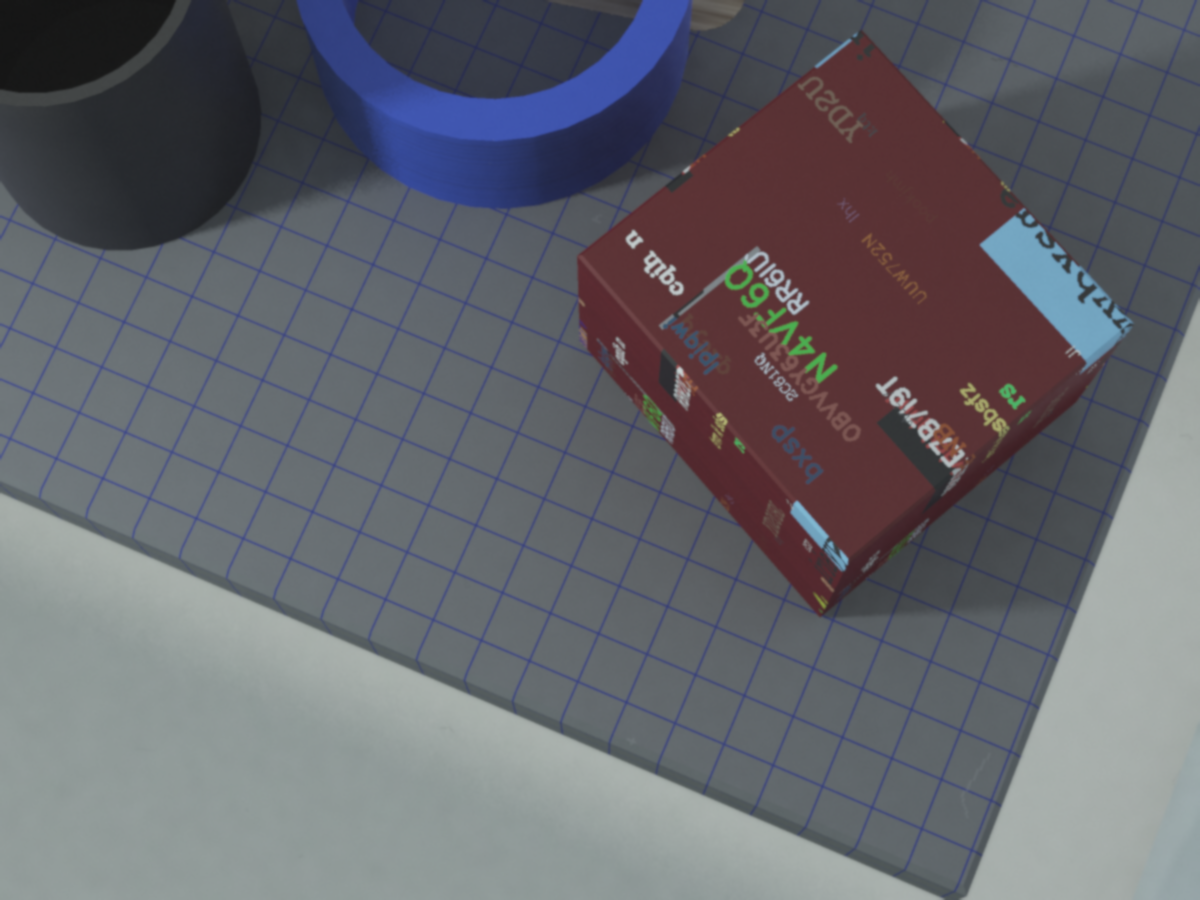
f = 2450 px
Determine whether the point at (690, 340) is positioned farther from the camera than the point at (75, 76). (Y/N) Answer: N
Which lies at a shorter distance from the camera: the point at (693, 102) or the box located at (842, 320)? Answer: That's the box located at (842, 320).
What's the camera depth reading for the point at (1108, 307) (centimeters)? Answer: 54.0 cm or so.
Next, the distance between the point at (653, 217) and the box located at (842, 320). I need it in centimeters. Answer: It's about 4.8 cm.
What's the z-distance of the point at (960, 270) from the camera (centimeters)? Answer: 54.2 cm or so.
What's the distance to the point at (127, 481) from the camera position (centimeters)? Answer: 60.2 cm, roughly.
Estimate the distance that separates the point at (960, 270) and the point at (1108, 307). I need it in centimeters. Answer: approx 3.3 cm
Please report the distance between the lens and the point at (653, 217). I need it in centimeters. Answer: Maybe 54.5 cm.
